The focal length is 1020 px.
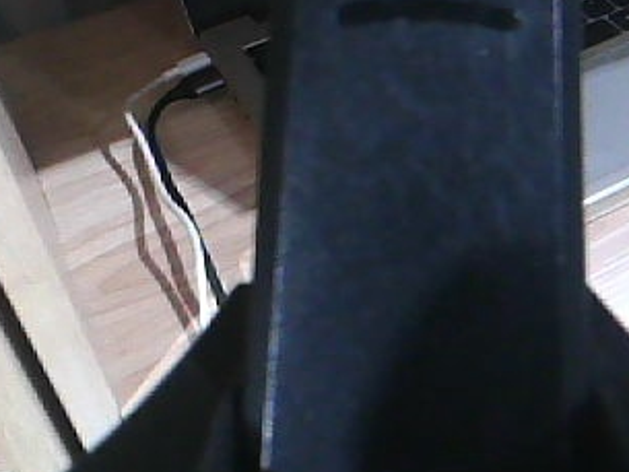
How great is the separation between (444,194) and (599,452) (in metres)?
0.028

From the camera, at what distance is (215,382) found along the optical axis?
10.1 centimetres

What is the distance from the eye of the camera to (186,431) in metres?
0.092

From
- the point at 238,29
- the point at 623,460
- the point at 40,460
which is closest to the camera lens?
the point at 623,460

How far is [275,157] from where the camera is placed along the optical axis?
0.100 metres

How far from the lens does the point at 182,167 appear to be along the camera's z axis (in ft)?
1.714

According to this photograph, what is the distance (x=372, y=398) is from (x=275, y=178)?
23mm

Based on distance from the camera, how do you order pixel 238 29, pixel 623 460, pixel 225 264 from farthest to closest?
pixel 238 29 > pixel 225 264 > pixel 623 460

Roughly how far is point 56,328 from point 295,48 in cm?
29.8

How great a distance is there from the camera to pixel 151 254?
485mm

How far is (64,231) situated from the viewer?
50.4cm

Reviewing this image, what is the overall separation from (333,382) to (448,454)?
0.042 feet

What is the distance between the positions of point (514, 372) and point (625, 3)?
49.3cm

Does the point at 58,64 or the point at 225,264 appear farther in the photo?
the point at 58,64

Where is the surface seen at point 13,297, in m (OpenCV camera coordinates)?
(-0.101, 0.020, 0.363)

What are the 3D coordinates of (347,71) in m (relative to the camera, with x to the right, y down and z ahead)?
(0.003, -0.016, 0.101)

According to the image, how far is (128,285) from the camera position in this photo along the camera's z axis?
0.473 m

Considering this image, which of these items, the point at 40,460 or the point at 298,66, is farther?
the point at 40,460

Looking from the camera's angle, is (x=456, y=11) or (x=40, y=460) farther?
(x=40, y=460)

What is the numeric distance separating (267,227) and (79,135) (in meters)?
0.471

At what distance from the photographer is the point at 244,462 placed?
0.100 meters

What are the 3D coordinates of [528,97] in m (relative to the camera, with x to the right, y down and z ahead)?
(0.021, -0.014, 0.099)

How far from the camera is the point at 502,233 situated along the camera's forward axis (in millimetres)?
100
